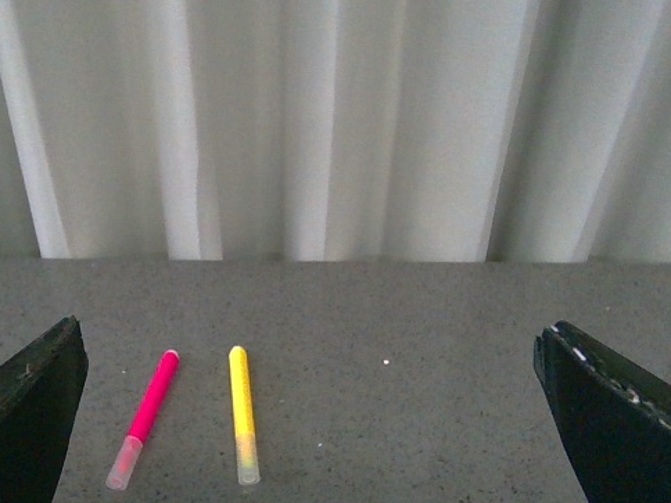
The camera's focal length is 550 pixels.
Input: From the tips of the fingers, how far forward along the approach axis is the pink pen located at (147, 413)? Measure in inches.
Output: 8.8
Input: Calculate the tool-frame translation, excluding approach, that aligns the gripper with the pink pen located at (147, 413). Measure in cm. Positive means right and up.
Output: -9.6, -28.8
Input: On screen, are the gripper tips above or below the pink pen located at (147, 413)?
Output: above
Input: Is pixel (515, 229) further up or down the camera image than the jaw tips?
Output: up
